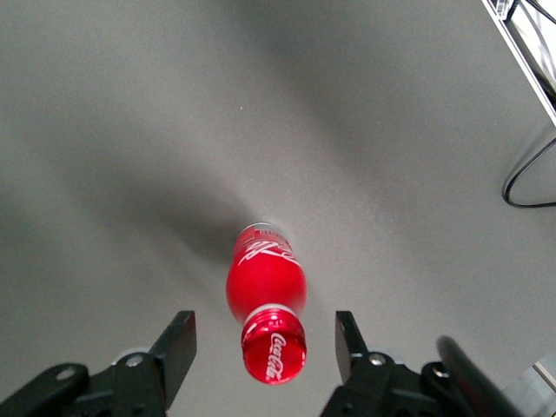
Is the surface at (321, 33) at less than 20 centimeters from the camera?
no

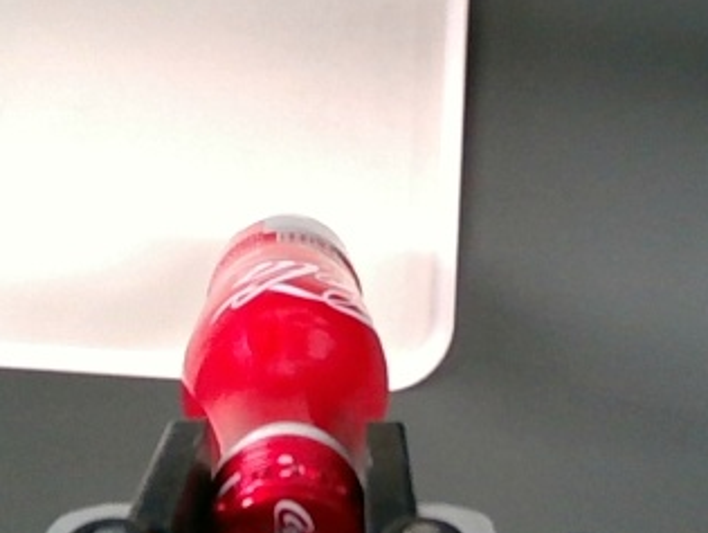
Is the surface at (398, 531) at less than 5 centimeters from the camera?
no

